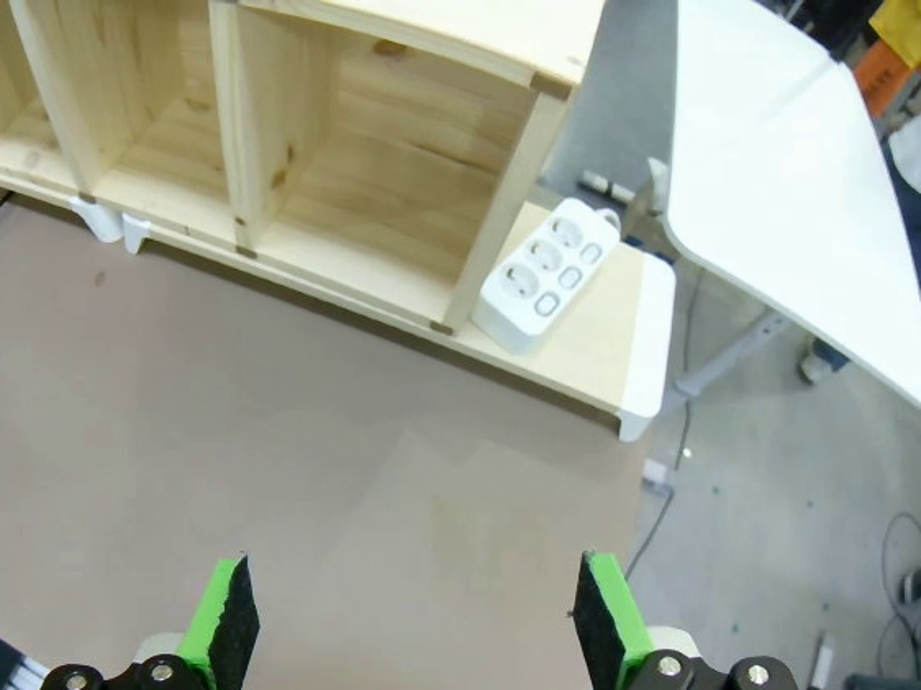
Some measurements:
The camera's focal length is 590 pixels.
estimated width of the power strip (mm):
72
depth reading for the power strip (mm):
528
